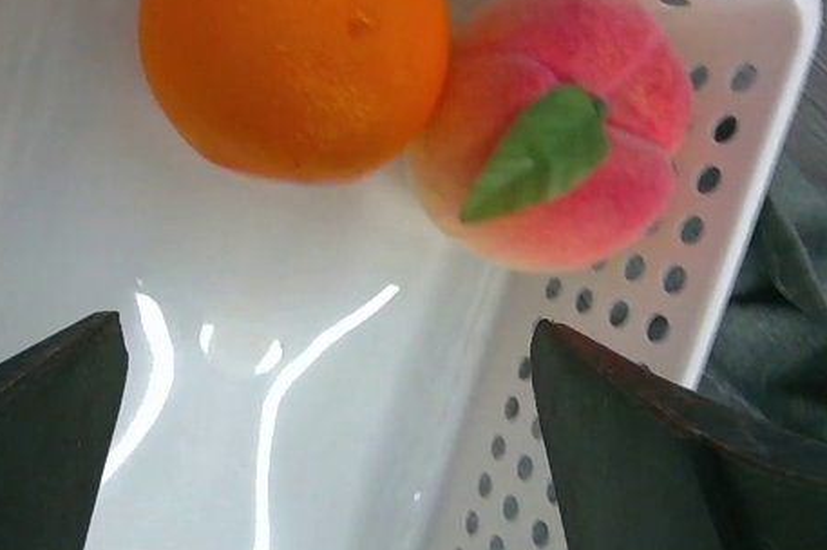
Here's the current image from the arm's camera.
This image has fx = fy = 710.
farther from the fingertips — the orange at (294, 13) or the white basket at (4, 189)?
The white basket.
In the camera's frame, what displacement brings the white basket at (4, 189) to where the peach at (543, 38) is? Give left/right, up/down and forward/back.
148 mm to the right, 37 mm up, 18 mm back.
